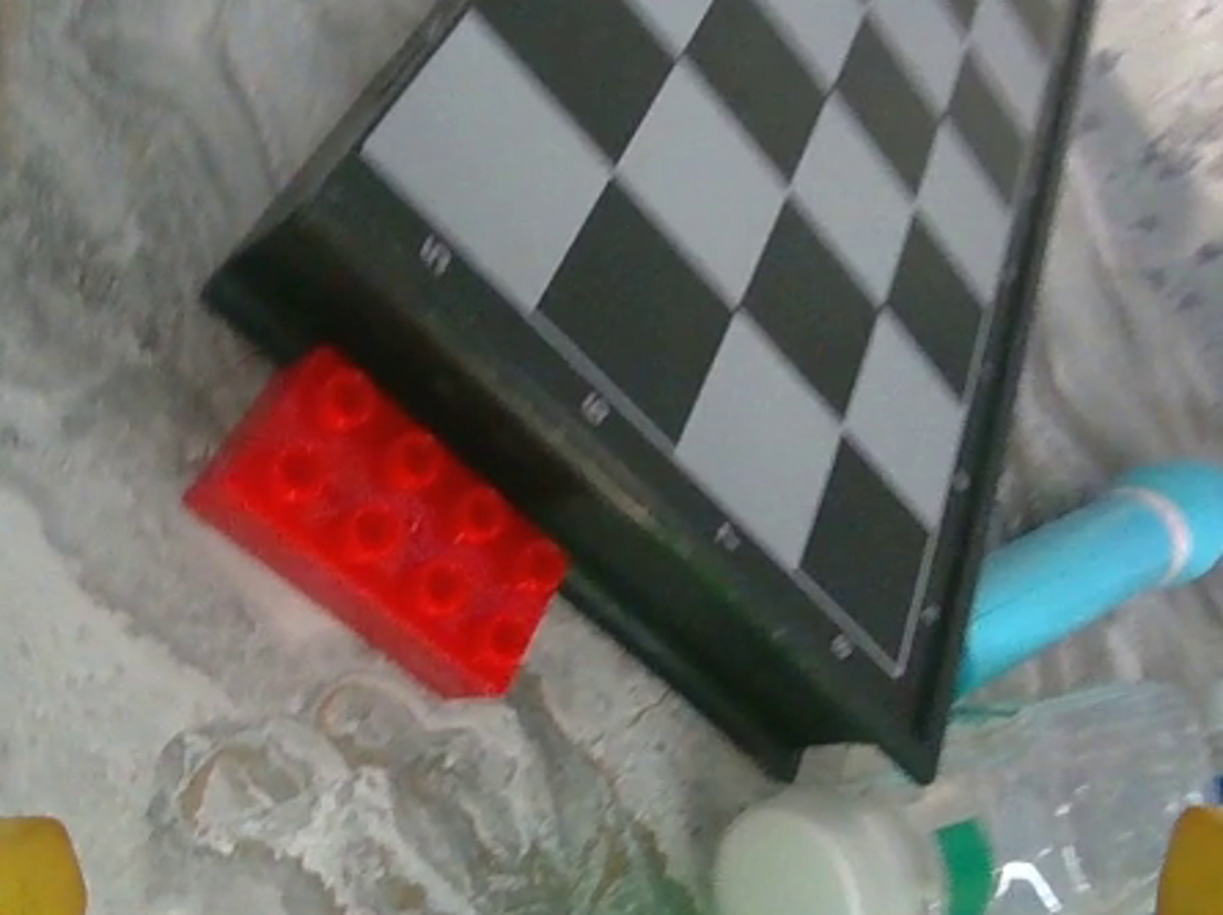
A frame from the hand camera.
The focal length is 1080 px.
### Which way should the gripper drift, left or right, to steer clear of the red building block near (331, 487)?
right

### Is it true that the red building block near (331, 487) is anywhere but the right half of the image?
yes

